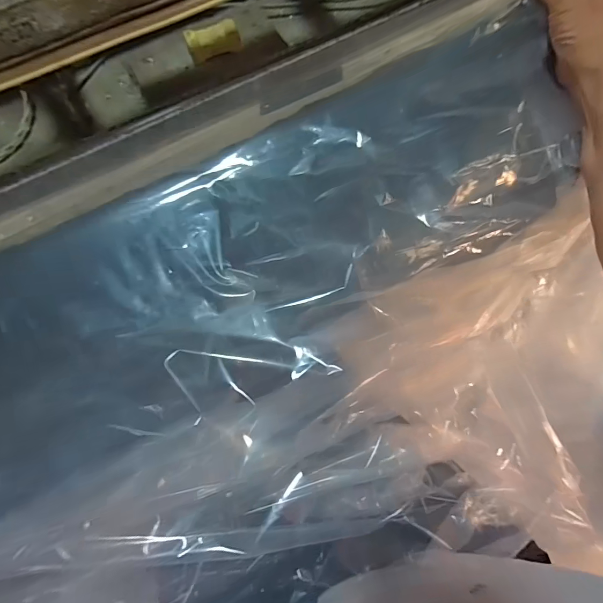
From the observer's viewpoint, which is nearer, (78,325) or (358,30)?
(78,325)

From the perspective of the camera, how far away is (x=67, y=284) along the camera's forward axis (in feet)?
0.996

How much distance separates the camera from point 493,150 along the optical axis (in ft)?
1.072

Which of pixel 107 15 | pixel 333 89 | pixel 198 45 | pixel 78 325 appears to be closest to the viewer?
pixel 107 15

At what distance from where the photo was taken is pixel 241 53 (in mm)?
337

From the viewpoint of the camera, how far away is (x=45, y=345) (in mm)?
284

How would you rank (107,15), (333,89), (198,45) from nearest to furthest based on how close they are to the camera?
(107,15), (198,45), (333,89)

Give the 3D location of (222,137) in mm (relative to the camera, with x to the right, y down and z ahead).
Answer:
(-76, -157, 338)

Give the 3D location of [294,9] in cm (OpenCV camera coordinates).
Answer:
(-0.8, -31.5, 38.1)

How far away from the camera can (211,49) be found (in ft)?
1.086

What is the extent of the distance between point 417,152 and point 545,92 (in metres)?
0.147

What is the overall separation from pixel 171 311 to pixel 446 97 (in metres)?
0.330

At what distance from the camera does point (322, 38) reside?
342 mm

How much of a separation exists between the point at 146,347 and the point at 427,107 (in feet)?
1.121

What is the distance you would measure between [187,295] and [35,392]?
0.439ft

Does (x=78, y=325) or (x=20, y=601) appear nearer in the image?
(x=78, y=325)

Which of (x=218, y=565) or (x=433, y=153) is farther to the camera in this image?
(x=433, y=153)

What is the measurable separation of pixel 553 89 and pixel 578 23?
0.170 ft

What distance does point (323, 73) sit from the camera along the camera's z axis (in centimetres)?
35.4

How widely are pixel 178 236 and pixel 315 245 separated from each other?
0.122 m

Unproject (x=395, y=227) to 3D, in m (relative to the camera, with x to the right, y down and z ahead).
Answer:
(0.082, -0.065, 0.310)

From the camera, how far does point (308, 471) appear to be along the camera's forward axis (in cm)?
35.5

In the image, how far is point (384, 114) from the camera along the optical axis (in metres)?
0.342
